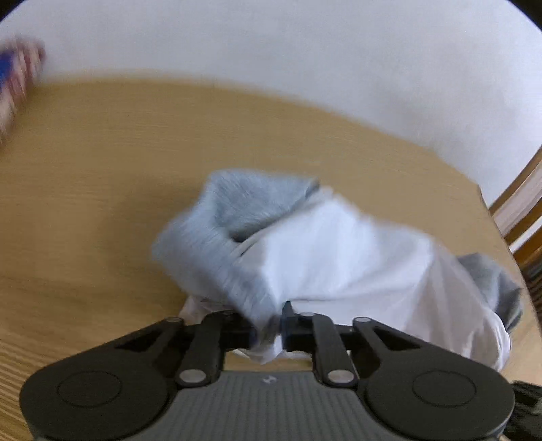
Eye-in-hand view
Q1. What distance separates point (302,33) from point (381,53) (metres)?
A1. 0.146 m.

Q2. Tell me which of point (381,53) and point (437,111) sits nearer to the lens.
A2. Point (381,53).

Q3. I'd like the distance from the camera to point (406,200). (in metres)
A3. 0.296 m.

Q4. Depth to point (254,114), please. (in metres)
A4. 0.304 m.

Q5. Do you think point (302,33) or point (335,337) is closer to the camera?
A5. Point (335,337).

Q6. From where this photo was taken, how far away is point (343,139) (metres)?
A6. 0.340 m.

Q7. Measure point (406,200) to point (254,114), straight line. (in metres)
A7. 0.230 m.

